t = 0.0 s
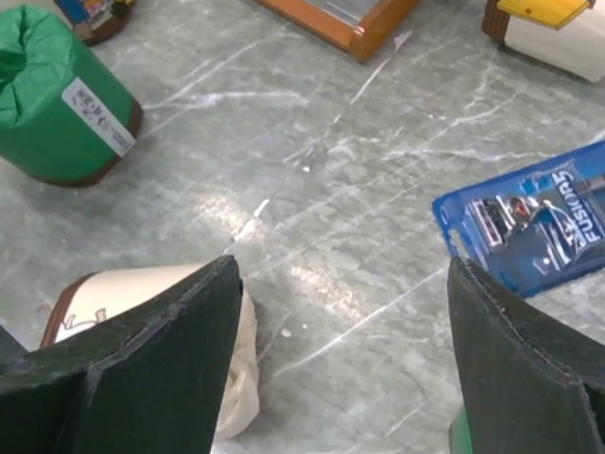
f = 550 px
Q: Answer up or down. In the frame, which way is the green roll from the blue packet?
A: up
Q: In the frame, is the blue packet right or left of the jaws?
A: right
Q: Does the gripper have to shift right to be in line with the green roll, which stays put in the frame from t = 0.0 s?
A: no
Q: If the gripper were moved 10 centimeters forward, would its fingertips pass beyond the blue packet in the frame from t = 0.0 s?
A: no
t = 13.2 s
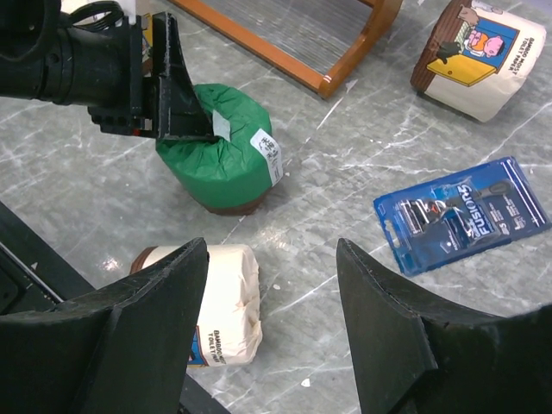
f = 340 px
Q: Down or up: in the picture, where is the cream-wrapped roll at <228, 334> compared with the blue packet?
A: down
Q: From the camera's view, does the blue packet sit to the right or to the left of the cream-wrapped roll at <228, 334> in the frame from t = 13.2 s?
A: right
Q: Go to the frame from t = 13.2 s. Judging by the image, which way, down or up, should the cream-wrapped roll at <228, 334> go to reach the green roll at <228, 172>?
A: up
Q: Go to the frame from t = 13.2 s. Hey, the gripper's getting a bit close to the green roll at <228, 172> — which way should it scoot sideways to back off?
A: right
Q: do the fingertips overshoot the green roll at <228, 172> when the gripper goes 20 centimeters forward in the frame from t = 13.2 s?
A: yes
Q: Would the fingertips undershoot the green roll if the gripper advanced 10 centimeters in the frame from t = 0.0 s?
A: yes
